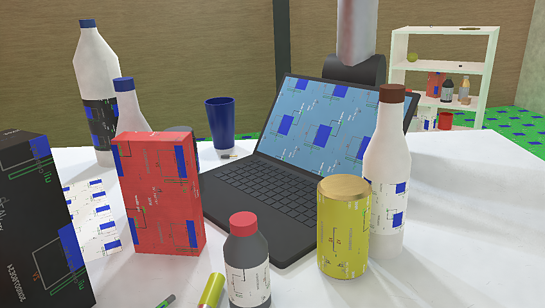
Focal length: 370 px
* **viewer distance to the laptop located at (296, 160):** 0.754m.
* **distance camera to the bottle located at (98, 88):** 0.770m.
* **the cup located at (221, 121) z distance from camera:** 0.872m.
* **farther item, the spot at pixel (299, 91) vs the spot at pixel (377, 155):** The spot at pixel (299, 91).
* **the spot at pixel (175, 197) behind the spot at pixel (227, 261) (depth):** 0.091m.
